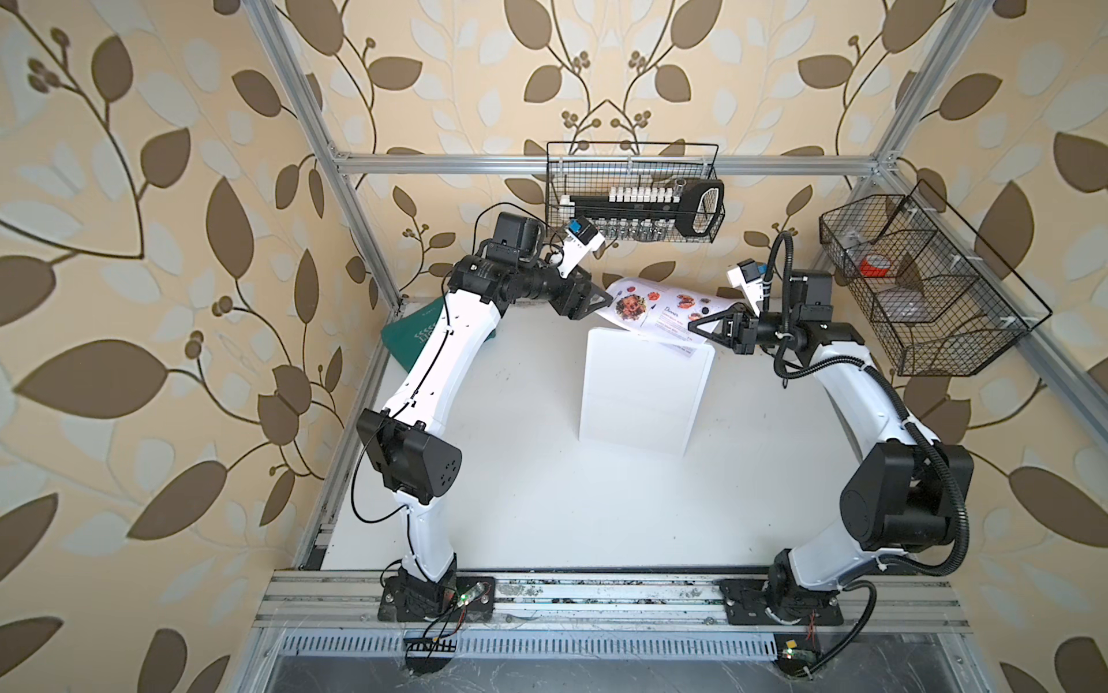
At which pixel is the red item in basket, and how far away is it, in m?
(871, 265), 0.822 m
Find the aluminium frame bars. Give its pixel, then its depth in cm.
(883, 164), 90.5 cm
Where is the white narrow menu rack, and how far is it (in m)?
(630, 378), 0.793 m
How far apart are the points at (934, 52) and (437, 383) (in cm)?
103.7
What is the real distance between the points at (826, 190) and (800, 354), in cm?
58.5
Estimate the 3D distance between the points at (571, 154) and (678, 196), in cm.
26.4
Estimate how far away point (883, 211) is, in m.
0.95
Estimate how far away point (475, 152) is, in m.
0.93
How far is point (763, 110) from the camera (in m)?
0.86
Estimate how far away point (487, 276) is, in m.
0.55
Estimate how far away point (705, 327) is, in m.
0.73
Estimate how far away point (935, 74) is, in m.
0.78
